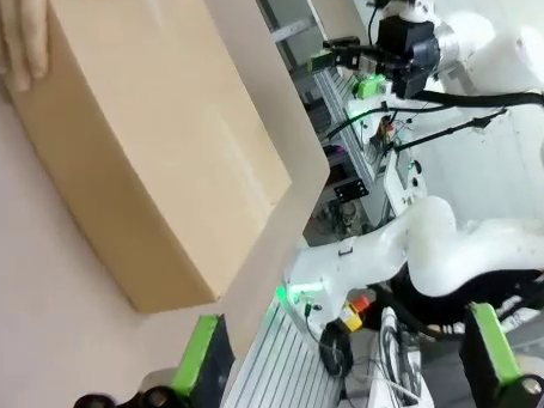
What's the spatial distance between the spot at (29, 69) and the spot at (17, 13)? Use millimetres. A rough figure will do. Answer in a sentence.
The straight-line distance between the spot at (29, 69) and the spot at (17, 13) is 55 millimetres.

Length of the straight line joining the spot at (514, 394) and the spot at (132, 225)? Use millimetres. A rough figure will do. Answer in a sentence.
The spot at (514, 394) and the spot at (132, 225) sit about 350 millimetres from each other.

For this image, determine the depth of the spot at (17, 13). Use millimetres. A rough figure will do. Answer in a sentence.
Looking through the camera, the spot at (17, 13) is about 276 millimetres away.

distance from camera to the spot at (474, 338)? Use millimetres. A rough figure will do. Tell me briefly.
The depth at the spot at (474, 338) is 119 millimetres.

